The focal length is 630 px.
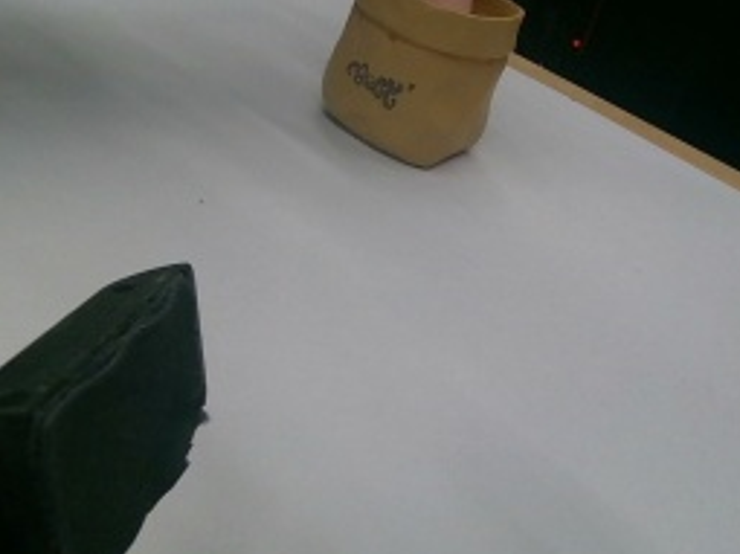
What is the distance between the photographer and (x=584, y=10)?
1.763 metres

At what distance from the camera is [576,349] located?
0.225 meters

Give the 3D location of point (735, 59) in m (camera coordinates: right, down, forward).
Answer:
(0.893, -0.532, 1.440)

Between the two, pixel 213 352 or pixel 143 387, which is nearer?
pixel 143 387

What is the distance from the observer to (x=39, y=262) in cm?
20.5

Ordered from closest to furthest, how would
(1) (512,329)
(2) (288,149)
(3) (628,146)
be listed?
1. (1) (512,329)
2. (2) (288,149)
3. (3) (628,146)

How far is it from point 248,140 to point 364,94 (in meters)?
0.058

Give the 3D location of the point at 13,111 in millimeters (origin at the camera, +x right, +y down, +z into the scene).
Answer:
(-145, -68, 268)

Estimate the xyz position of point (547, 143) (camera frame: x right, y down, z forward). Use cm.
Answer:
(10.6, -8.0, 36.5)

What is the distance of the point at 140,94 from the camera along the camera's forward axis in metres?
0.303

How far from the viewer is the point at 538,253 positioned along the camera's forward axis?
0.882 feet

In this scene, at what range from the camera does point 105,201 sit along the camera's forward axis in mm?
235

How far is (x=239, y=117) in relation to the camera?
30.6 cm

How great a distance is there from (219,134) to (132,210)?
70mm

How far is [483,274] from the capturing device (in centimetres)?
24.9

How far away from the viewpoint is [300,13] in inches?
17.68

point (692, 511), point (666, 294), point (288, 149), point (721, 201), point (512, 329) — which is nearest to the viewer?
point (692, 511)

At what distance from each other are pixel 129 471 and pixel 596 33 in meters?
1.937

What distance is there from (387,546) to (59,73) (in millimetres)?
262

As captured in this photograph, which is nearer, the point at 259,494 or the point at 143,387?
the point at 143,387

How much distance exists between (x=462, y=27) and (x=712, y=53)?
5.035ft

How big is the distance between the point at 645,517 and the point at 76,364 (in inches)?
6.42

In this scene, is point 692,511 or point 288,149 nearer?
point 692,511
